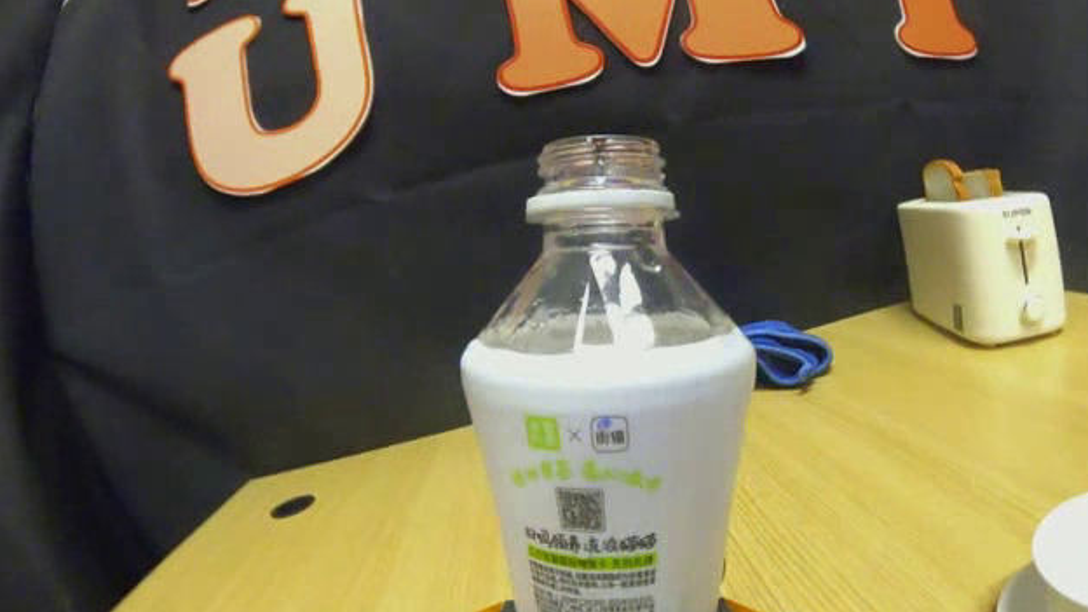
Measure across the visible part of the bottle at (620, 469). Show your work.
True span ≈ 4.8 cm
Endpoints: (495, 494), (739, 446)
Span in the image = √((739 - 495)² + (494 - 446)²) = 249 px
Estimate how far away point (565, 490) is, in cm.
9.7
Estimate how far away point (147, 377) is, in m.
0.579
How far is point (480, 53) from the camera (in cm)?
51.1
